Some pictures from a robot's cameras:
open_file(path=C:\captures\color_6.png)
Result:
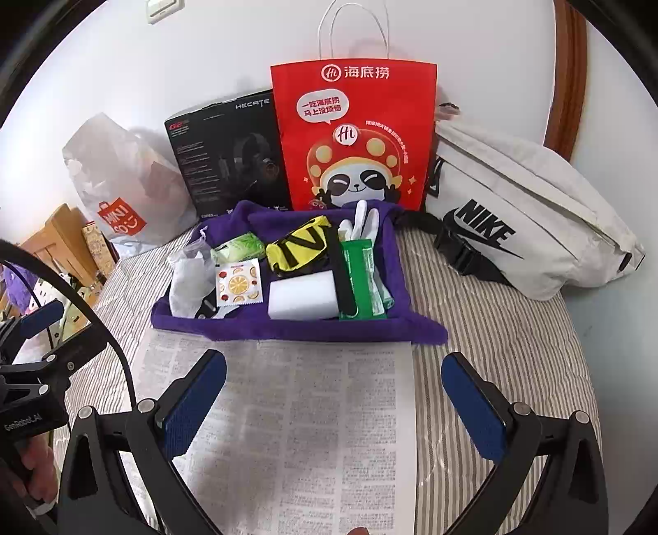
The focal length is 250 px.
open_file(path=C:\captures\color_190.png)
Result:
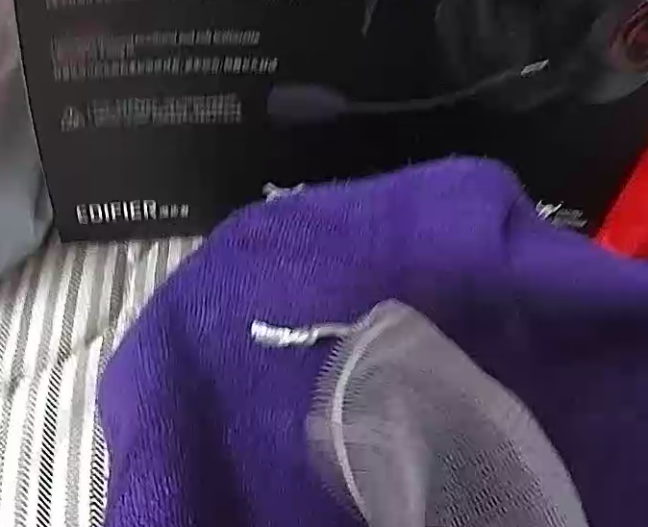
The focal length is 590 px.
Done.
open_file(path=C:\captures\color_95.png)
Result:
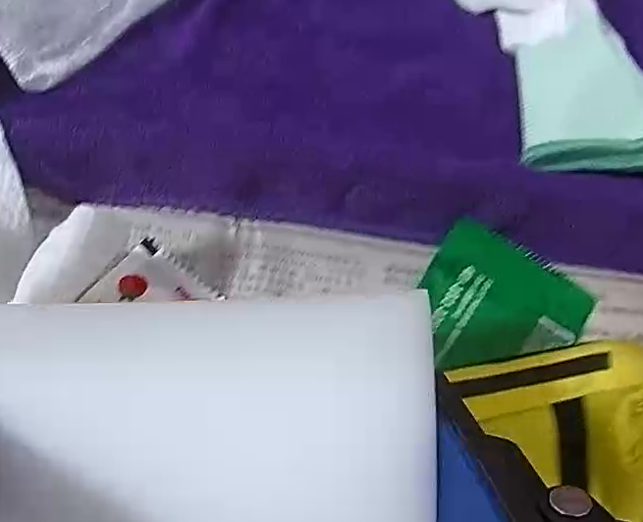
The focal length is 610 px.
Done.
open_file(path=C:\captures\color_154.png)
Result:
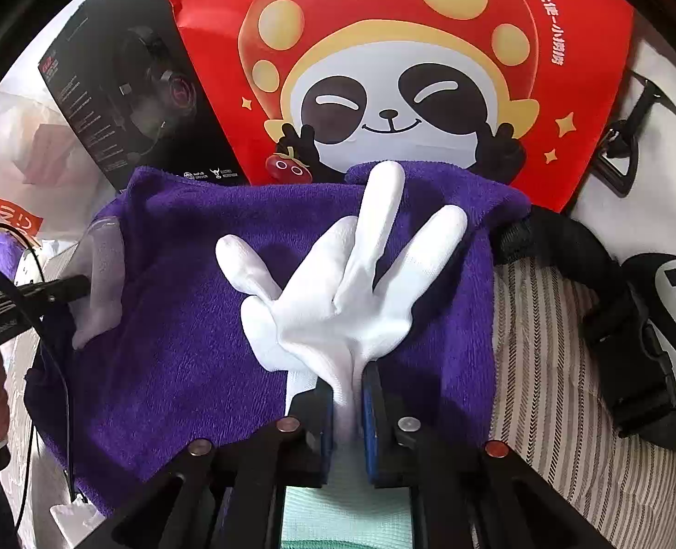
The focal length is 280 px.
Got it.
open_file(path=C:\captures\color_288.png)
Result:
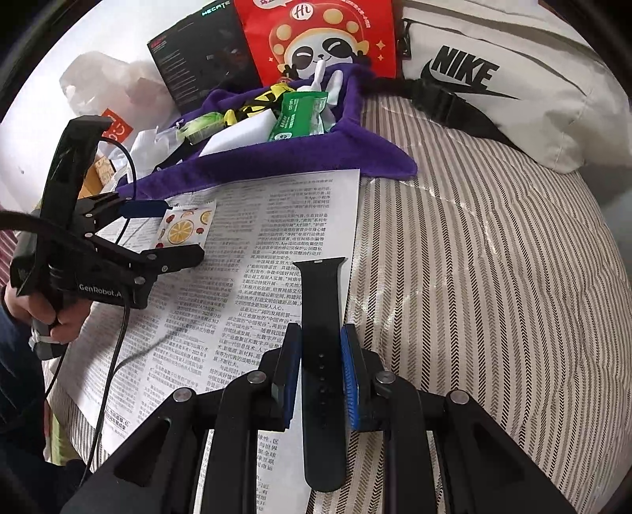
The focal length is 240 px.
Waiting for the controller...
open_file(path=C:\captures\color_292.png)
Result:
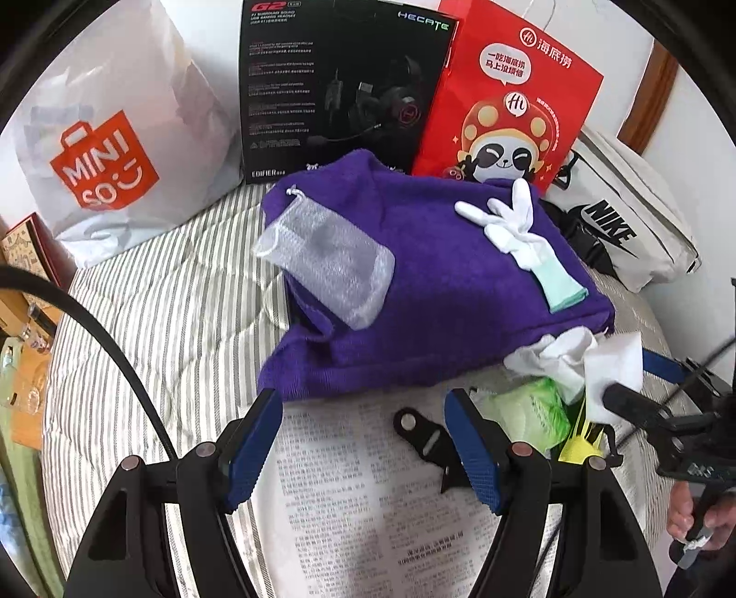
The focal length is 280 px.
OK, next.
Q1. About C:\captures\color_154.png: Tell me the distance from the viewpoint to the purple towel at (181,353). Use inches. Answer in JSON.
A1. {"value_in": 5.8}

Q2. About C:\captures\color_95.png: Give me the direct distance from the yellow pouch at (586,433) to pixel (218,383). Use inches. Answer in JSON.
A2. {"value_in": 4.2}

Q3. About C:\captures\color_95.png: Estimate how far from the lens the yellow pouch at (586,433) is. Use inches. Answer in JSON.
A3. {"value_in": 5.9}

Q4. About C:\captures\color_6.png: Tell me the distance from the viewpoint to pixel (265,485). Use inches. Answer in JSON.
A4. {"value_in": 7.3}

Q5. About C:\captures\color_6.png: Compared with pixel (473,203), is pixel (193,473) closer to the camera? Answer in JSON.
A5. {"value": true}

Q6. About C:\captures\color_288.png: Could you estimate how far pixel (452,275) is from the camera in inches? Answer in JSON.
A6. {"value_in": 5.2}

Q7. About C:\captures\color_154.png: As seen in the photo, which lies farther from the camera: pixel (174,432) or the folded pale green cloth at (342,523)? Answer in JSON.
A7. {"value": "pixel (174,432)"}

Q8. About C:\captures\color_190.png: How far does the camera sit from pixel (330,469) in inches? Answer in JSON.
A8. {"value_in": 5.2}

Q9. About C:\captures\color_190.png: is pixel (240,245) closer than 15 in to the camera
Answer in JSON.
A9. {"value": true}

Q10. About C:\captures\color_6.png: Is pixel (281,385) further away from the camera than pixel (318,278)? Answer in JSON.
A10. {"value": false}

